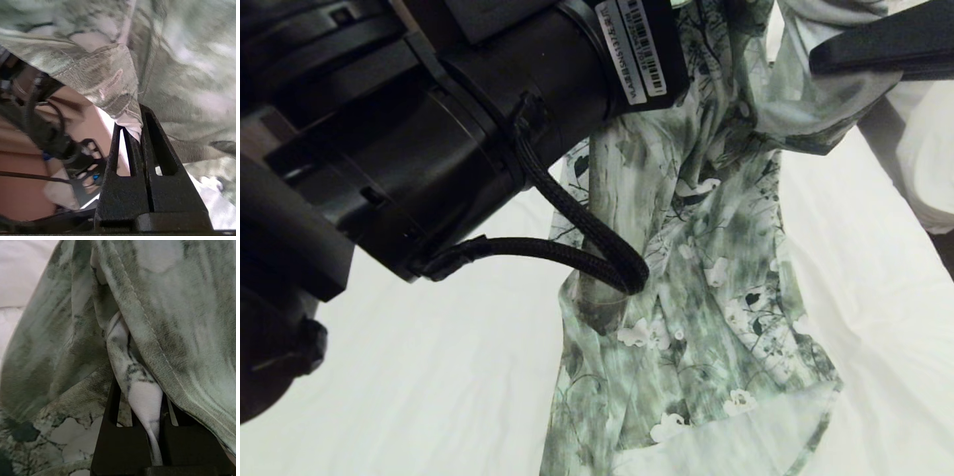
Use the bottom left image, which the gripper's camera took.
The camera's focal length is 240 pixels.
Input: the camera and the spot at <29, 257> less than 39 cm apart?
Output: Nope
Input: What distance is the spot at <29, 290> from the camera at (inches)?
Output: Depth: 33.9 in.
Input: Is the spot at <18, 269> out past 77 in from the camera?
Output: Nope
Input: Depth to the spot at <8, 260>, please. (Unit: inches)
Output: Around 30.2 in.
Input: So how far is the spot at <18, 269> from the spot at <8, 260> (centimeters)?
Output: About 3.9 cm, straight-line.
